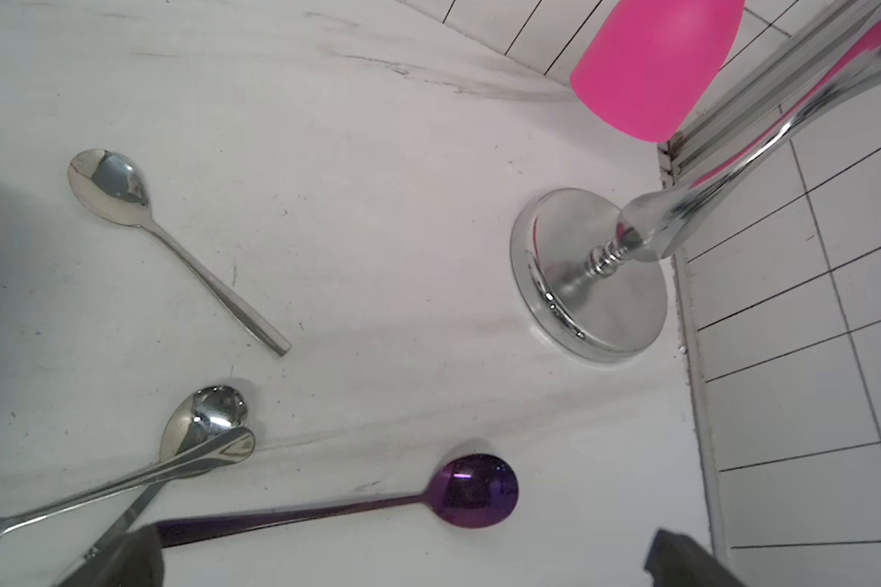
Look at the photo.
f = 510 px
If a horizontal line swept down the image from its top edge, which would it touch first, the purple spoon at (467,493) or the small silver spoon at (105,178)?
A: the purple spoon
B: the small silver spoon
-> B
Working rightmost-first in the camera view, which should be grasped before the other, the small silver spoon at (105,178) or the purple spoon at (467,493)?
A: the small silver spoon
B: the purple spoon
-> B
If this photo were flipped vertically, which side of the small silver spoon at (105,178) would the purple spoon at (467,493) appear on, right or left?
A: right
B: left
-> A
